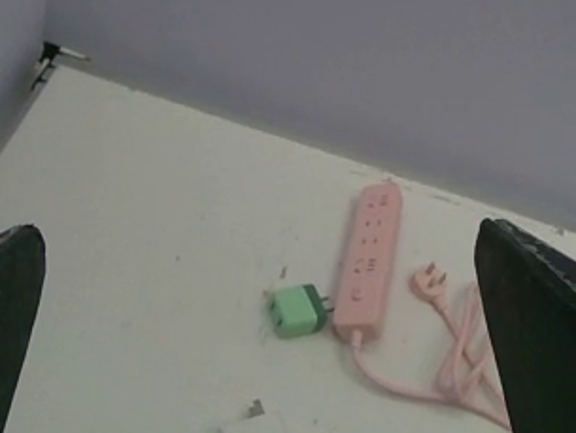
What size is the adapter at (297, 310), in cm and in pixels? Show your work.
Real span ≈ 5.1 cm
Opposite edges: (270, 317), (323, 305)
Apparent span = √((323 - 270)² + (317 - 305)²) = 54 px
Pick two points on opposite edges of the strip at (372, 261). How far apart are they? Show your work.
Real span ≈ 5.2 cm
Opposite edges: (343, 257), (393, 265)
Apparent span = √((393 - 343)² + (265 - 257)²) = 51 px
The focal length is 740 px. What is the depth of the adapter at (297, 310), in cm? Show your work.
Distance from the camera = focal length · real span / apparent span = 740 · 5.1 / 54 = 69.9 cm
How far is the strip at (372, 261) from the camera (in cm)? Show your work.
Distance from the camera = focal length · real span / apparent span = 740 · 5.2 / 51 = 75.5 cm
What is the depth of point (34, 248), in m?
0.143
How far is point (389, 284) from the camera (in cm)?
77.3
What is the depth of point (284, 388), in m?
0.645
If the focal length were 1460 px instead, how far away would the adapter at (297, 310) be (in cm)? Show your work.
Distance from the camera = focal length · real span / apparent span = 1460 · 5.1 / 54 = 137.9 cm
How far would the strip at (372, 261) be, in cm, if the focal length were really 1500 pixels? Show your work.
Distance from the camera = focal length · real span / apparent span = 1500 · 5.2 / 51 = 152.9 cm
